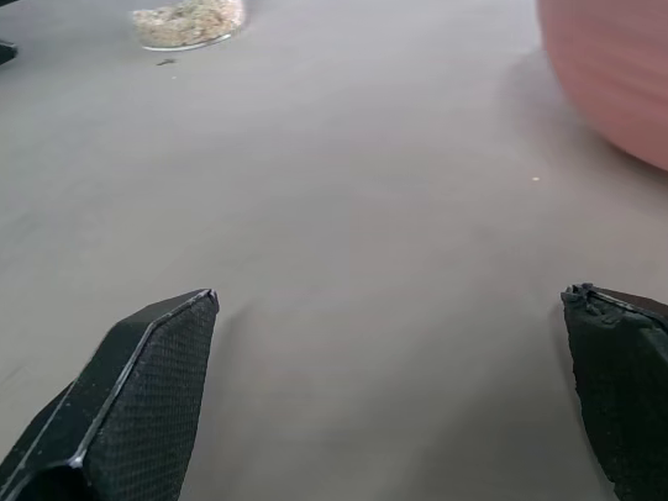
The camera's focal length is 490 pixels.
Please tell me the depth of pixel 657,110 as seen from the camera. 117 millimetres.
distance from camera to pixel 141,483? 64 millimetres.
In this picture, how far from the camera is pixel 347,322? 112 millimetres.
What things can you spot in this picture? I can see two black gripper fingers, a rounded pink object, and a clear container of pale grainy material on a grey surface.
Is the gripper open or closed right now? The gripper is open, with its two fingers spread apart.
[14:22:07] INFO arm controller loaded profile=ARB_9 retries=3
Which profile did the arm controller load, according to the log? ARB_9
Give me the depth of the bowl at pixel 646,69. 112 millimetres.
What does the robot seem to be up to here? Unclear, perhaps getting ready to grasp something.
